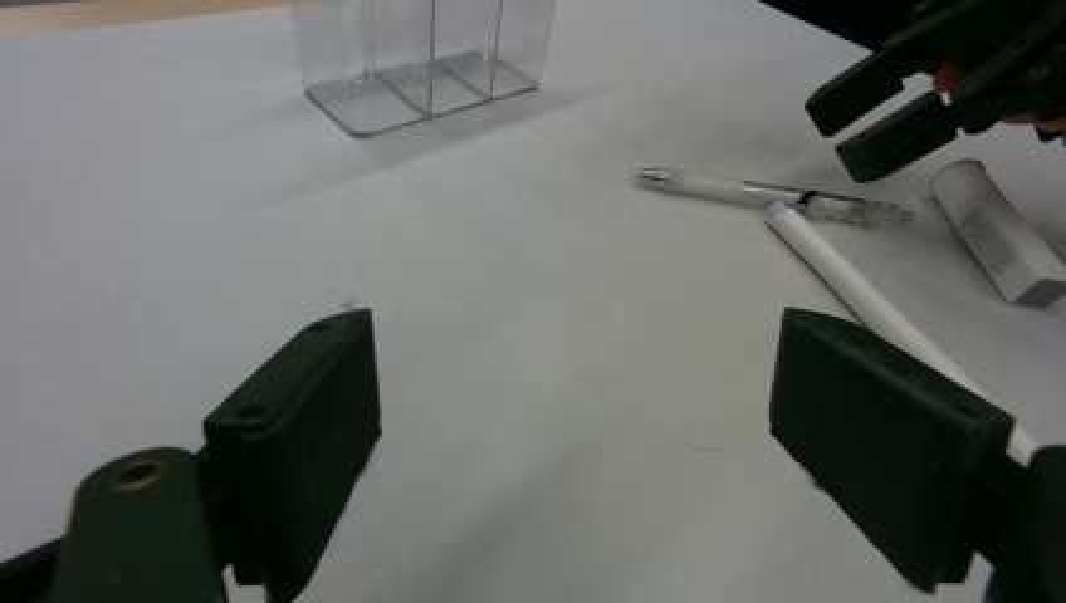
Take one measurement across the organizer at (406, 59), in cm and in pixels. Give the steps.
Real span: about 13.3 cm
Opposite edges: (300, 67), (541, 67)
Span in the image = 541 - 300 = 241 px
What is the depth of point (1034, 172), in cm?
35.7
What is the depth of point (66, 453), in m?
0.145
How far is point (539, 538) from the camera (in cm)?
14.8
